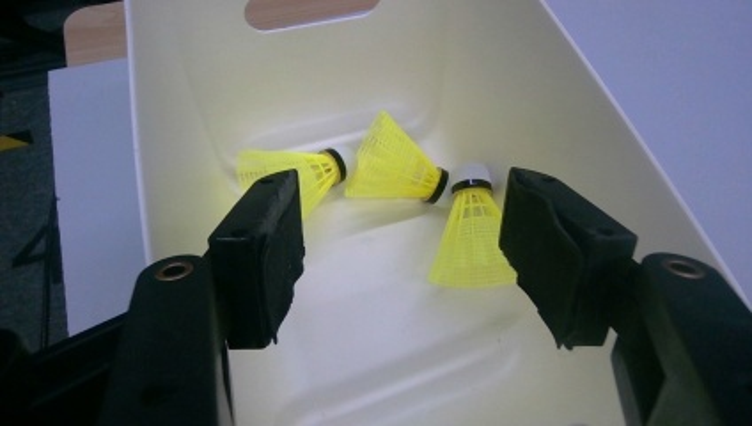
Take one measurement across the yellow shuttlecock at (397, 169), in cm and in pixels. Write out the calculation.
True size ~ 4.7 cm
Endpoints: (396, 195), (400, 128)
Size in pixels = sqrt((400 - 396)**2 + (195 - 128)**2) = 67 px
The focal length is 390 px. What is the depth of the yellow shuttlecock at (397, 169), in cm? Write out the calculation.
Depth = focal length * true size / size in pixels = 390 * 4.7 / 67 = 27.4 cm
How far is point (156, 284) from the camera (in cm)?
6.9
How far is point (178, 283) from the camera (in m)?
0.070
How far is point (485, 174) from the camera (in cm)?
25.0
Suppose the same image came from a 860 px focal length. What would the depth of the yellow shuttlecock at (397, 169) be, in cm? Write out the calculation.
Depth = focal length * true size / size in pixels = 860 * 4.7 / 67 = 60.3 cm
